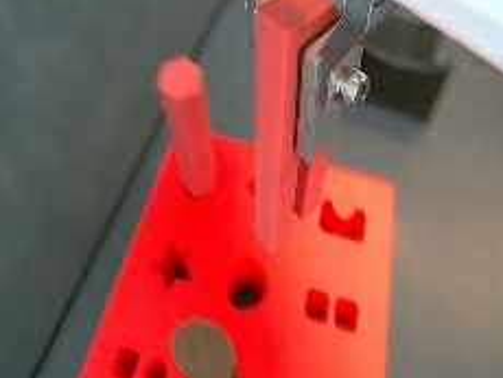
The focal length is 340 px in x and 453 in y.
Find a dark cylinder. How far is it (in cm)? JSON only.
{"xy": [208, 368], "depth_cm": 17.2}
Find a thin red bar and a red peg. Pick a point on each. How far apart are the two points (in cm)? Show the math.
Thin red bar: pixel (281, 127), depth ~ 12.9 cm
Red peg: pixel (186, 123), depth ~ 26.6 cm
Gap in the image plane ~ 7.3 cm
Depth gap = 26.6 - 12.9 = 13.7 cm
Straight-line distance = sqrt(gap in the image plane**2 + depth gap**2) = sqrt(7.3**2 + 13.7**2) = 15.5 cm
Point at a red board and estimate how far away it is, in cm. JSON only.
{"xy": [361, 324], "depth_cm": 28.3}
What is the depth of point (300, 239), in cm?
31.5
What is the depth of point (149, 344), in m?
0.273
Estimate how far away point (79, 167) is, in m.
0.352
